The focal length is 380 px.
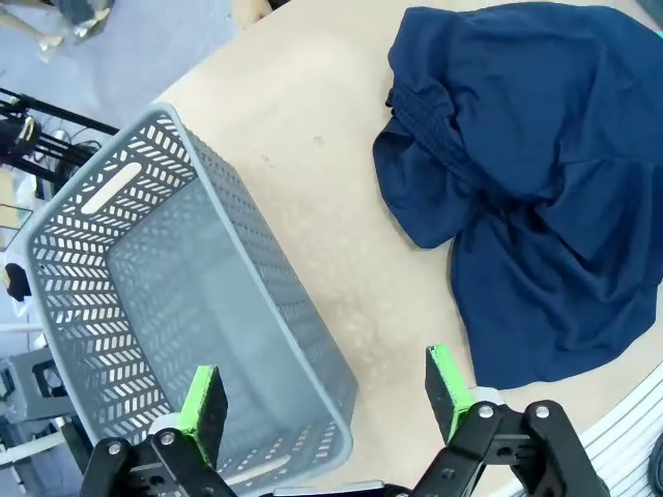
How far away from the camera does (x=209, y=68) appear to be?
404mm

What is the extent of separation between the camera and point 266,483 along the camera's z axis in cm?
23.7

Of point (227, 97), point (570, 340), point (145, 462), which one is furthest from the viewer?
point (227, 97)

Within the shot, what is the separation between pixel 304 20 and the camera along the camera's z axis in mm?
384

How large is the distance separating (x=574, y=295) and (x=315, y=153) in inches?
10.99

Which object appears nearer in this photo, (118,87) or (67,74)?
(118,87)

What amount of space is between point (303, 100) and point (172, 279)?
237 millimetres

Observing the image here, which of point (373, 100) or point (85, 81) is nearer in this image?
point (373, 100)

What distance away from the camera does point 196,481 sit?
0.08 meters

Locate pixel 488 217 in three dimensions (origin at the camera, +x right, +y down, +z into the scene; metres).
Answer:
(0.135, -0.029, 0.299)

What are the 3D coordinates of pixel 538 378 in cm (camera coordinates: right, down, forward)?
(19.5, 11.9, 30.0)

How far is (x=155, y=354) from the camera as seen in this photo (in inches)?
14.97

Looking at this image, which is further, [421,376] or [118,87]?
[118,87]

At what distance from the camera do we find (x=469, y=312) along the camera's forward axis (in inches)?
12.05

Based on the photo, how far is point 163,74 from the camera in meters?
1.46

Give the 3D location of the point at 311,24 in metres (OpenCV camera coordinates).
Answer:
(-0.022, -0.265, 0.382)

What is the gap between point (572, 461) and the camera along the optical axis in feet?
0.22

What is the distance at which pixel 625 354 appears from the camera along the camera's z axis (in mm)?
289

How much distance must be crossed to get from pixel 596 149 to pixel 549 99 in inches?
1.98

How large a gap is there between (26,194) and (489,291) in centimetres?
209.6

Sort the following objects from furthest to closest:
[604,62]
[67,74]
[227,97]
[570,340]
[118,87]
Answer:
[67,74]
[118,87]
[227,97]
[570,340]
[604,62]

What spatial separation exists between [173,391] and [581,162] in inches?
17.48

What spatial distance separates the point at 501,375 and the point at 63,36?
2.79m
